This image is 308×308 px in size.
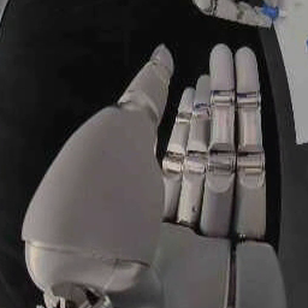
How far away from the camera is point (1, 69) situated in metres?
0.803

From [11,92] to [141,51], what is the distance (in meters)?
0.877

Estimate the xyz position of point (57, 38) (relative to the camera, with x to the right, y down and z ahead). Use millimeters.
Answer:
(-572, -531, 762)

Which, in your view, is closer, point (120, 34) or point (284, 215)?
point (284, 215)

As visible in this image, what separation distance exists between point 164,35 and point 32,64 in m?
0.801

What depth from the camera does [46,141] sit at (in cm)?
72.6

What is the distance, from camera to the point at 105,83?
704 millimetres

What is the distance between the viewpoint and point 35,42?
783 millimetres

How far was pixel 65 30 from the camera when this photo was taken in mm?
760

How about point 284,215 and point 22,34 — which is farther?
point 22,34

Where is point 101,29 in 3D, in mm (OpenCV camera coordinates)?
(-272, -518, 728)

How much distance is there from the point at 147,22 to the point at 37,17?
83.1cm

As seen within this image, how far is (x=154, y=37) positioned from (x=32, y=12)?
1007mm

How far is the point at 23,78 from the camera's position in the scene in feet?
2.542

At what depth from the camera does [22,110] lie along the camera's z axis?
0.762 m

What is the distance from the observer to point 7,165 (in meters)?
0.751

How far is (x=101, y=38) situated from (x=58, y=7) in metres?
0.470

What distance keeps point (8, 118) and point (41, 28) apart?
522 mm

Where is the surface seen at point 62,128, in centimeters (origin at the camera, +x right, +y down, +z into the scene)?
(-44.6, -9.2, 71.7)

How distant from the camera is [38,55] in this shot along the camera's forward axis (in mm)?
770

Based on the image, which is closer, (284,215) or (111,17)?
(284,215)
